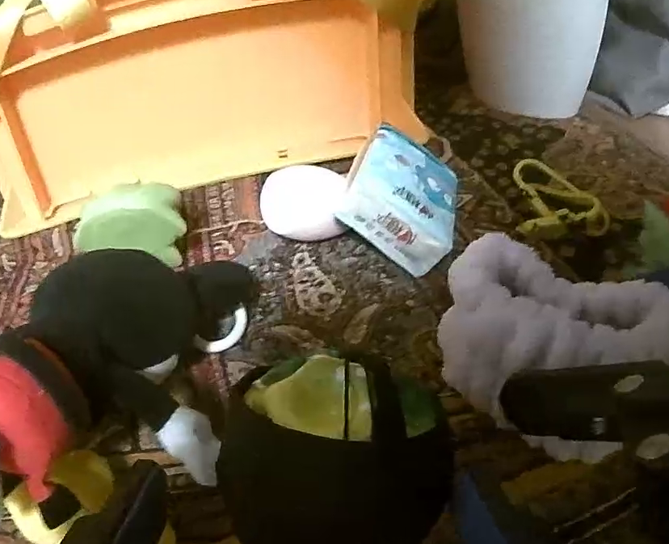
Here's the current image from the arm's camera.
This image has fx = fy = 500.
> 7 cm — is the spot at (394, 405) closer than that to the camera?
Nope.
> From this vantage point, how far off is the spot at (359, 160) in cm? Round it.
~23 cm.
> Please report the distance between the lens and the spot at (140, 520). I need it in cm. Round it.
~9 cm.
> What's the distance from my viewpoint to the spot at (482, 433) in cm? Round it.
~16 cm.
> From where the camera is, is the spot at (508, 359) the more distant one compared to the spot at (384, 529)?
Yep.
> What's the z-distance of the spot at (111, 137) from the camera in cm? Round it.
~27 cm.
